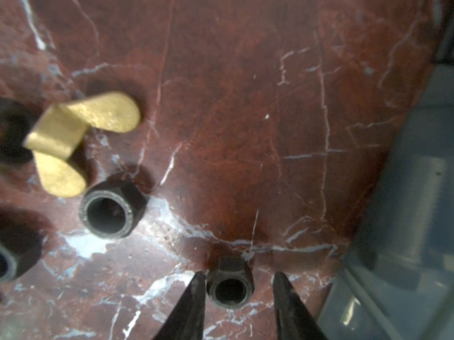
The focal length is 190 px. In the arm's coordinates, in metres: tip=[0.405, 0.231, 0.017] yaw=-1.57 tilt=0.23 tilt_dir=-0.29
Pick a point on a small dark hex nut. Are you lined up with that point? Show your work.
Small dark hex nut: at (230, 287)
Where the gripper would land: (240, 279)
Offset right in the picture ≈ -0.004 m
Offset up in the picture ≈ -0.003 m
Picture right, in the arm's axes = (cos(yaw), sin(yaw)) = (cos(-1.57), sin(-1.57)) = (0.001, -1.000)
Picture up, in the arm's axes = (-sin(yaw), cos(yaw)) = (1.000, 0.001)
Move = offset right × picture right + offset up × picture up = -0.004 × (0.001, -1.000) + (-0.003) × (1.000, 0.001) = (-0.003, 0.004) m
New position = tip + move = (0.405, 0.231) + (-0.003, 0.004) = (0.402, 0.235) m
Length of the move = √((-0.003)² + 0.004²) = 0.005 m
Lined up (within 0.02 m)? 0.005 < 0.02, so yes
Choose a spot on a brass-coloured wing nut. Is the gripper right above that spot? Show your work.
Brass-coloured wing nut: at (81, 129)
Where the gripper would land: (240, 279)
Offset right in the picture ≈ -0.057 m
Offset up in the picture ≈ 0.069 m
Picture right, in the arm's axes = (cos(yaw), sin(yaw)) = (cos(-1.57), sin(-1.57)) = (0.001, -1.000)
Picture up, in the arm's axes = (-sin(yaw), cos(yaw)) = (1.000, 0.001)
Move = offset right × picture right + offset up × picture up = -0.057 × (0.001, -1.000) + 0.069 × (1.000, 0.001) = (0.069, 0.057) m
New position = tip + move = (0.405, 0.231) + (0.069, 0.057) = (0.474, 0.288) m
Length of the move = √(0.069² + 0.057²) = 0.089 m
Lined up (within 0.02 m)? 0.089 ≥ 0.02, so no
